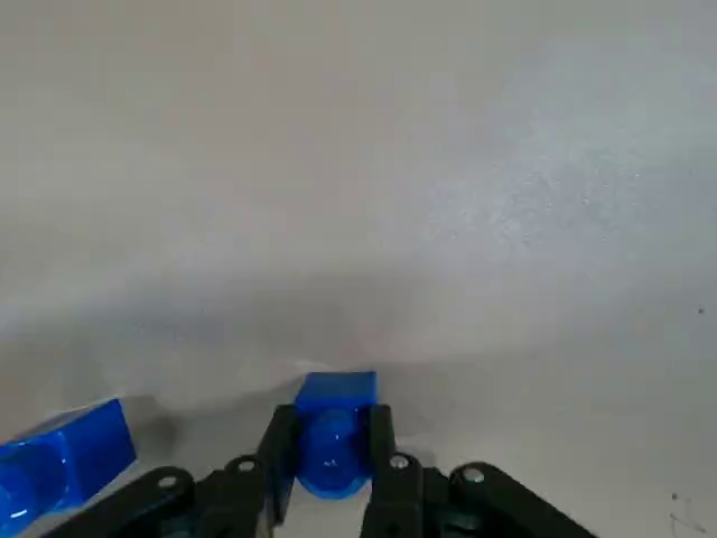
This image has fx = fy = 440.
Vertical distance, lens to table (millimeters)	192
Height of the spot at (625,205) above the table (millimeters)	0
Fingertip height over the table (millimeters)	39
